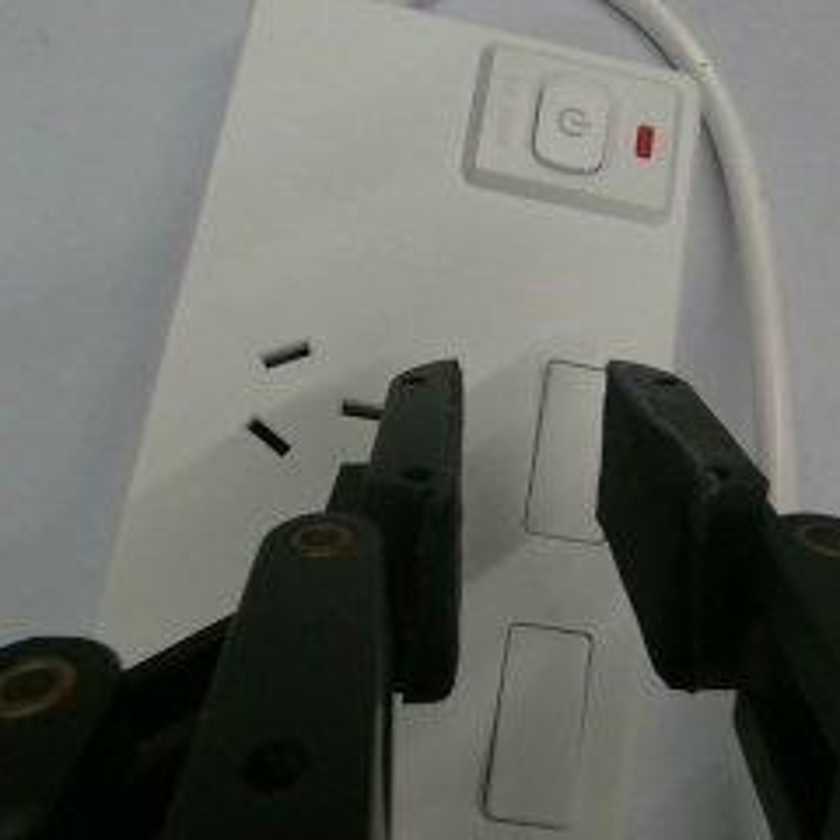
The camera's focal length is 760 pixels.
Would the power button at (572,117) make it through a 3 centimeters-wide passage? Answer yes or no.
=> yes
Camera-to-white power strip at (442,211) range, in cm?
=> 13 centimeters
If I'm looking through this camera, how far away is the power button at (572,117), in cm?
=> 14 centimeters
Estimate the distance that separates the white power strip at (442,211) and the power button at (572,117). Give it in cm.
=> 3 centimeters
